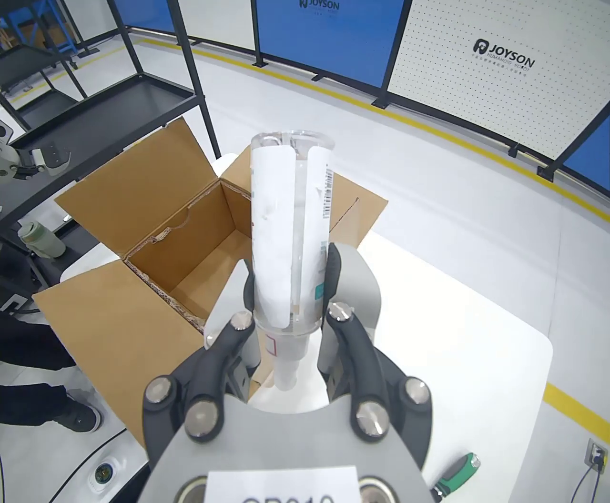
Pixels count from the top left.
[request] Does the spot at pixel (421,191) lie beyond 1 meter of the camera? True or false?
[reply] True
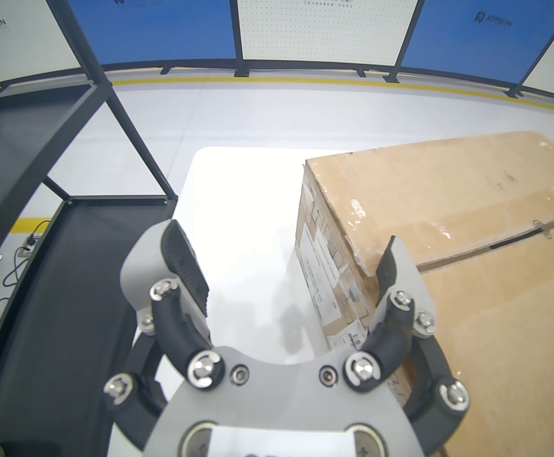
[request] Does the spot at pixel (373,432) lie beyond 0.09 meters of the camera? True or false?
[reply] False
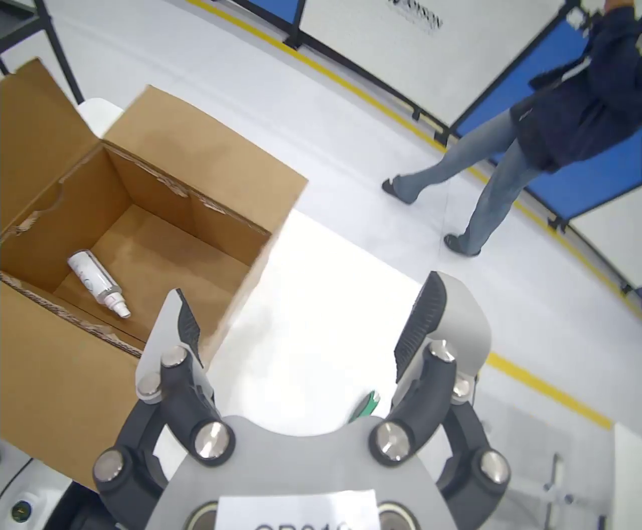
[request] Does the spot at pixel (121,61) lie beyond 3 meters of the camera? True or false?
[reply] False
